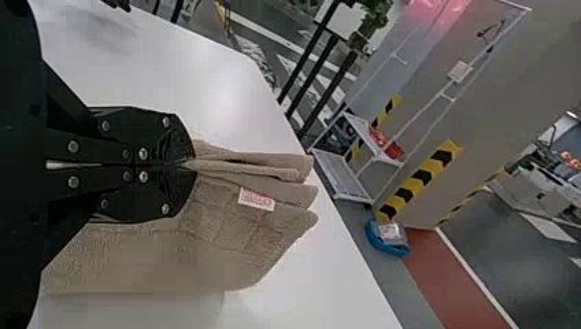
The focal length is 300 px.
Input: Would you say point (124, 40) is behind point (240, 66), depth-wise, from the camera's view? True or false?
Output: False
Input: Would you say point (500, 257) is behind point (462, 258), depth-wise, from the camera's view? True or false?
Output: True
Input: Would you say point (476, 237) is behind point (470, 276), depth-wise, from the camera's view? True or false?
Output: True
